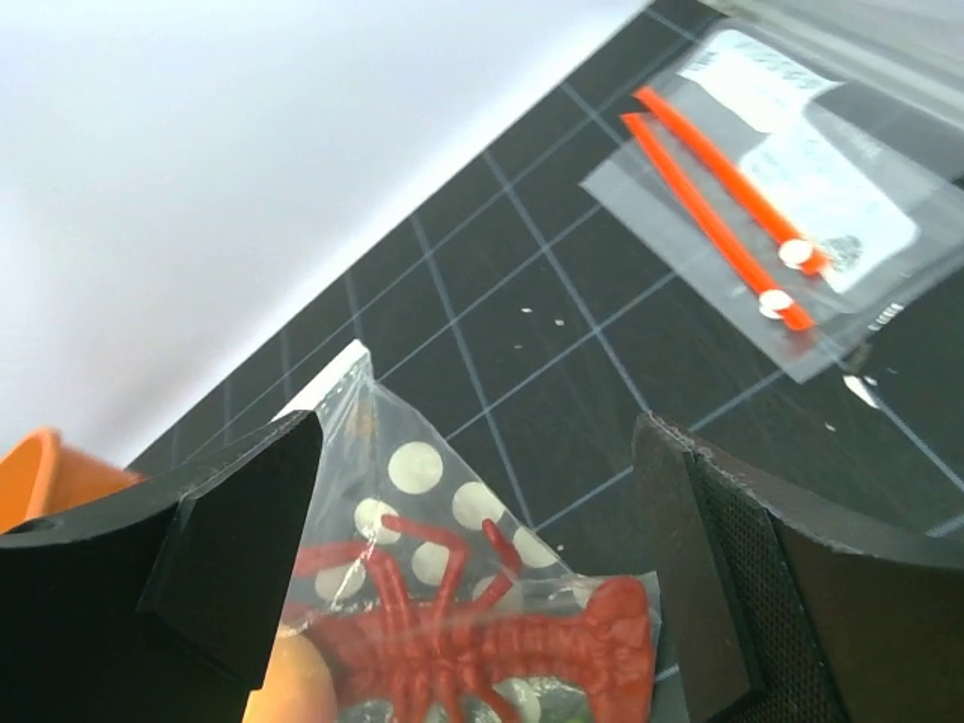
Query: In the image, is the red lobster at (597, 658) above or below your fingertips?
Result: below
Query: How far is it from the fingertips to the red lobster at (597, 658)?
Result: 22.9 cm
